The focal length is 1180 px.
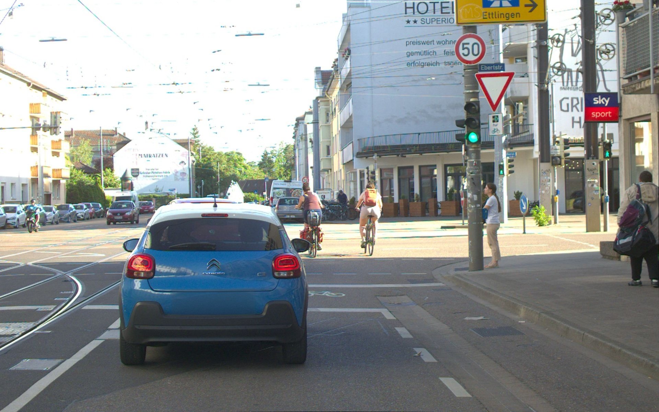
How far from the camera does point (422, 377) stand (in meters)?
10.2

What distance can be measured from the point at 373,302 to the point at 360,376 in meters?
7.34

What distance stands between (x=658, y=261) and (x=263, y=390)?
8.30m

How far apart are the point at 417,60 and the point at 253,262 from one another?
63484 mm

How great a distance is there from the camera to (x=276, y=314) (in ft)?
32.7

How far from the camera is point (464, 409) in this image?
8551 millimetres

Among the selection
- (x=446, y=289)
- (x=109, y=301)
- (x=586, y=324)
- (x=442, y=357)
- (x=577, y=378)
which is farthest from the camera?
(x=446, y=289)

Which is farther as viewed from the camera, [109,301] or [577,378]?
[109,301]

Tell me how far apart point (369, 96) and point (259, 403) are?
2534 inches

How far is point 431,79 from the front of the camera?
72.7 m

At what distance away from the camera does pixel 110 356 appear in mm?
11367

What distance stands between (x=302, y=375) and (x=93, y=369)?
1.88 m

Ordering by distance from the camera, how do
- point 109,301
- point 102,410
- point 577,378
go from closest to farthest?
point 102,410 < point 577,378 < point 109,301

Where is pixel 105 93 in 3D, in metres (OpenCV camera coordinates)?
(-8.03, -3.90, 42.67)

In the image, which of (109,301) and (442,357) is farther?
(109,301)

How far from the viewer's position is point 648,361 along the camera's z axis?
9.87 m

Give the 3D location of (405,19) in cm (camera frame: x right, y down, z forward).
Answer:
(485, -1118, 7257)

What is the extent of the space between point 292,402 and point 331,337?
4177 millimetres

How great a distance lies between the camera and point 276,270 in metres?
10.1

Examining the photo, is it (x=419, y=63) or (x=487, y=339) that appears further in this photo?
(x=419, y=63)

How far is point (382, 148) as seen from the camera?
7265cm

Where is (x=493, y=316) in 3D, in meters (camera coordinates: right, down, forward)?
(2.13, 1.46, 15.07)

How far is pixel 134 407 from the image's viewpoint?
863 cm
